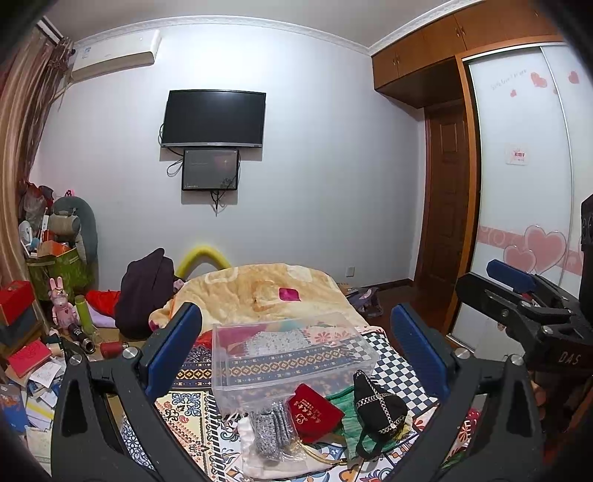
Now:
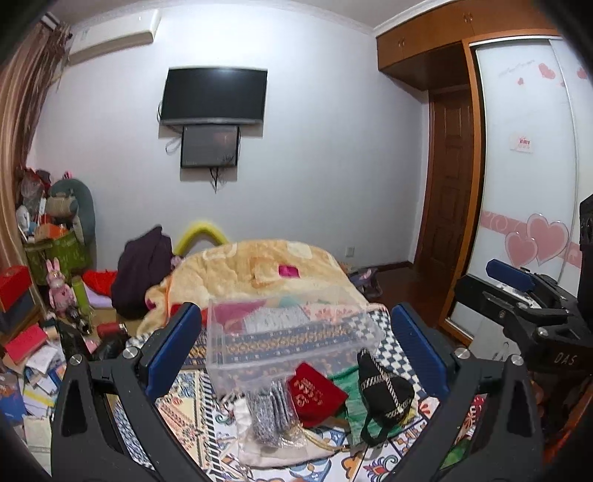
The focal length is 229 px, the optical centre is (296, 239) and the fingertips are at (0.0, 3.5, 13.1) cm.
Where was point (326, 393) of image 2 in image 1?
[324, 412]
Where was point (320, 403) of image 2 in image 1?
[318, 421]
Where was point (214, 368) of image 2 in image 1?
[219, 389]
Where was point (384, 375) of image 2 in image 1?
[378, 395]
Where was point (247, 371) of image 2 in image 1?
[249, 392]
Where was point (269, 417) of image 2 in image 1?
[271, 434]
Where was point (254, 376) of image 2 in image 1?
[256, 397]
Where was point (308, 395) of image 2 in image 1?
[307, 414]
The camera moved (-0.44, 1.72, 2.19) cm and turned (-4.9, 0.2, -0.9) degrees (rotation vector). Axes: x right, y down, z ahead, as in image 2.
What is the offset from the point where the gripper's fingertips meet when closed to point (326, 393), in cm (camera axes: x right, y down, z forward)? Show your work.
Same point in image 1: (324, 412)
Lens distortion: too large to triangulate
Depth by eye ≈ 22.8 cm
Right of the camera ≈ 3.5 cm
Down from the camera ≈ 18.5 cm
Offset = (right, down, depth) - fingertips = (3.5, 18.5, 22.8) - (0.0, 3.5, 13.1) = (3.5, 15.0, 9.7) cm
Between the fingers? no
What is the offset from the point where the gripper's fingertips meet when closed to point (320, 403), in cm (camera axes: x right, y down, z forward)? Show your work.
Same point in image 1: (318, 421)
Lens distortion: too large to triangulate
Depth by eye ≈ 21.7 cm
Right of the camera ≈ 2.7 cm
Down from the camera ≈ 19.3 cm
Offset = (right, down, depth) - fingertips = (2.7, 19.3, 21.7) - (0.0, 3.5, 13.1) = (2.7, 15.8, 8.6) cm
Between the fingers? no
